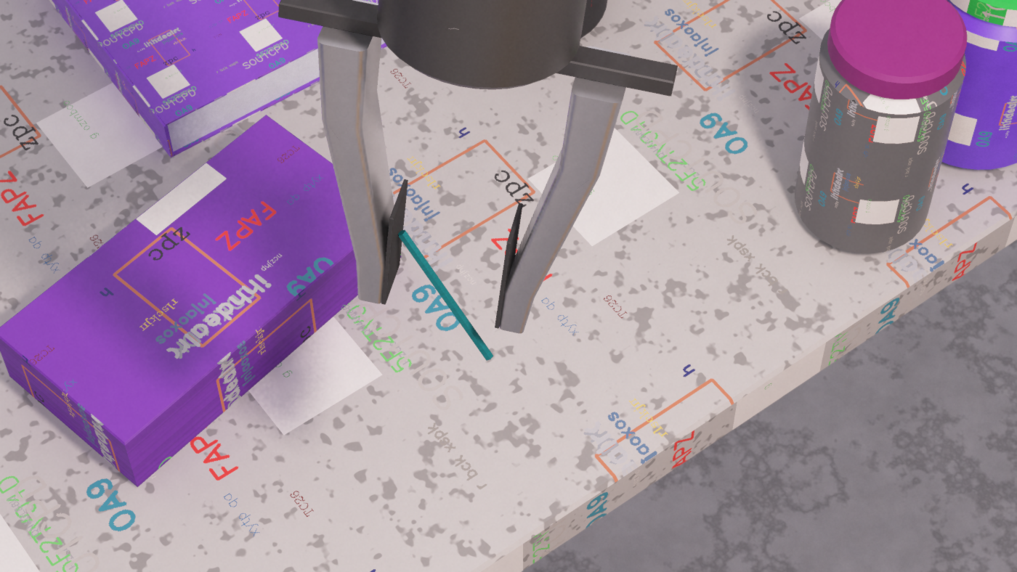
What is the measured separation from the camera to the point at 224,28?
3.526 feet

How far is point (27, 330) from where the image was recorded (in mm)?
951

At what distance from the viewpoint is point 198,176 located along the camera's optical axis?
3.289 ft

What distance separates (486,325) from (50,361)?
20.5 cm

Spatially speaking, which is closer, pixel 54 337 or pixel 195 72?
pixel 54 337

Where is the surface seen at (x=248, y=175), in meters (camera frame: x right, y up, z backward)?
(-0.125, 0.053, -1.003)

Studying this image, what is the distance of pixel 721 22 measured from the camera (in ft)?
3.643

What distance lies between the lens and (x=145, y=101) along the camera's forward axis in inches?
41.25

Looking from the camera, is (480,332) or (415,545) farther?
(480,332)

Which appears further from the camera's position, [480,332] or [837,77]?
[480,332]

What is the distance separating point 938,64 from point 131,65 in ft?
1.338

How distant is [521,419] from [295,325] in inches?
4.53

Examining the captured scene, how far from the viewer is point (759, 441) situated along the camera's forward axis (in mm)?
1940

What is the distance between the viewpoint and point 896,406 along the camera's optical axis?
6.436 feet

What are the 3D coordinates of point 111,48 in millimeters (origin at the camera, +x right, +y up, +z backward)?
(-204, 122, -1067)

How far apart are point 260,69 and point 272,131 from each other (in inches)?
2.14

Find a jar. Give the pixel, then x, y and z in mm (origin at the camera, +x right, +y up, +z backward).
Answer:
(880,121), at (167, 74, -934)

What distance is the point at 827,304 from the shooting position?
1005 mm
